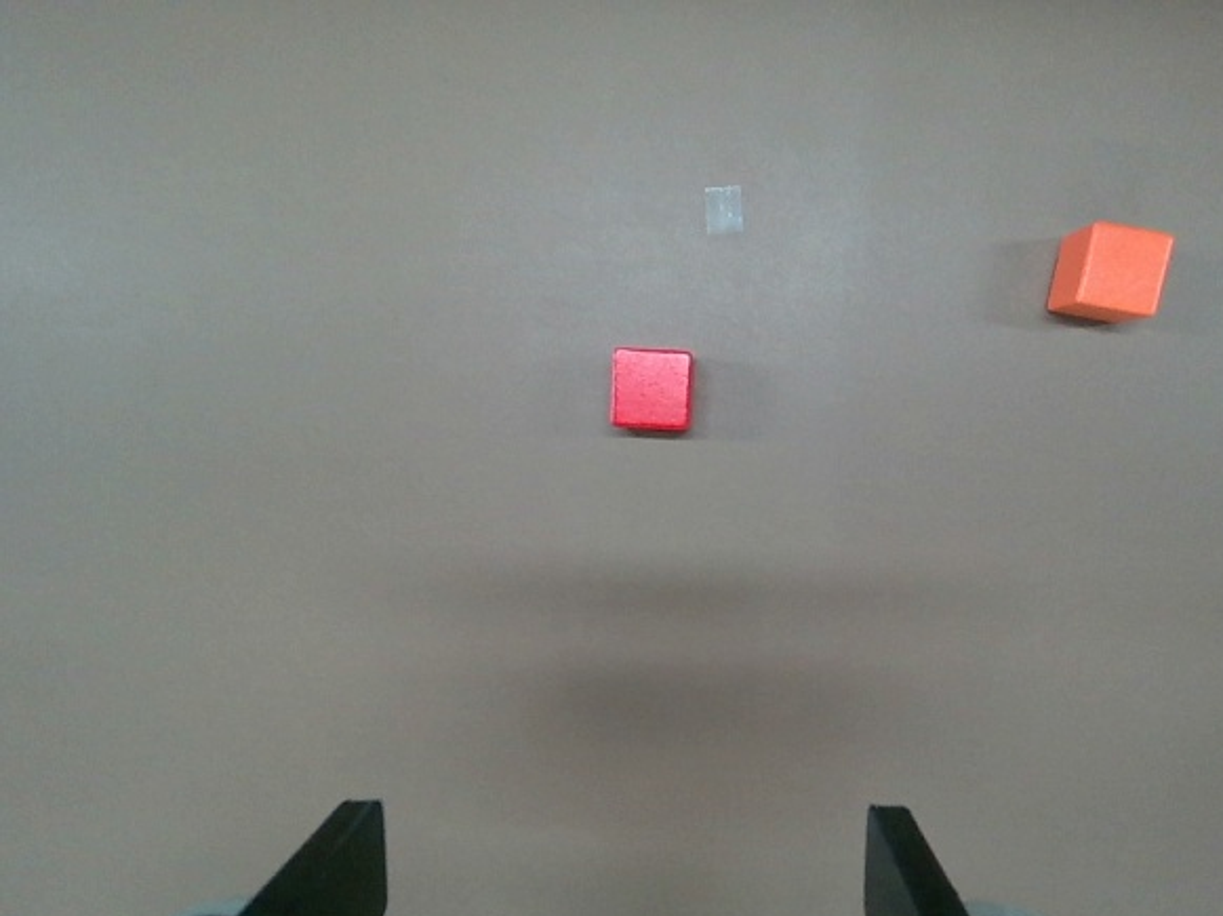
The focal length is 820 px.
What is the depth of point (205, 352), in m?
0.565
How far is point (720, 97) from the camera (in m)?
0.525
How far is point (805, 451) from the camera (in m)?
0.560
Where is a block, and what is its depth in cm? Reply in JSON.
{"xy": [1110, 272], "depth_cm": 48.4}
